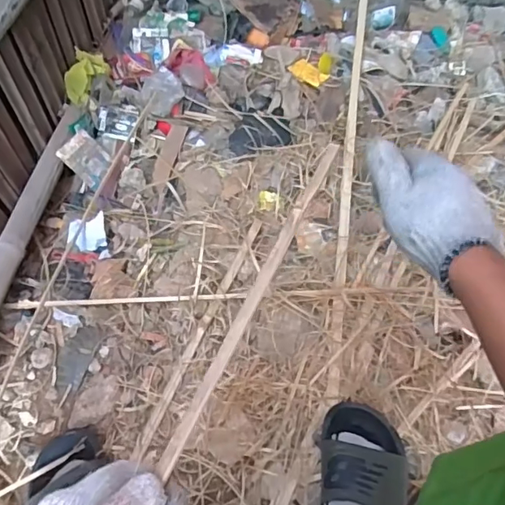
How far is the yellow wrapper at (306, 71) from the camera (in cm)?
107.8
